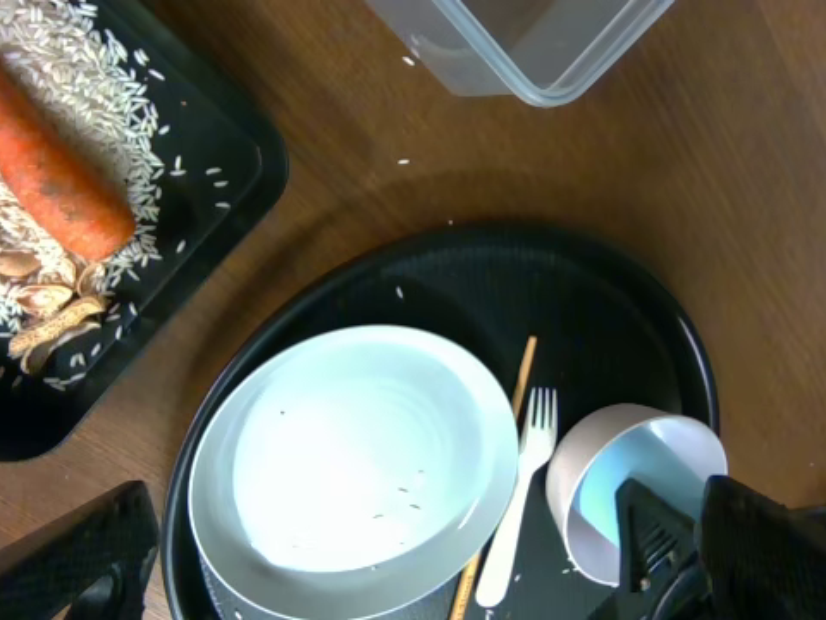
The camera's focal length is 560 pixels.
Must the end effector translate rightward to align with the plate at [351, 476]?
no
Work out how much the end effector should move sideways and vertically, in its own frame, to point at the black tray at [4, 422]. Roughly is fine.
20 centimetres to the left / 9 centimetres down
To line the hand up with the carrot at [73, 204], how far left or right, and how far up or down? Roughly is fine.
15 centimetres to the left, then 1 centimetre up
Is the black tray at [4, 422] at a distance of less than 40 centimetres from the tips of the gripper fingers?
yes
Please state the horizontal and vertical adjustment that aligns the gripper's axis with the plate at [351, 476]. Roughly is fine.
5 centimetres to the left / 16 centimetres down
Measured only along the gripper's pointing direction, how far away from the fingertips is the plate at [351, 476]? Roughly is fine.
approx. 18 centimetres
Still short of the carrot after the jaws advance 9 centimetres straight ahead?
yes
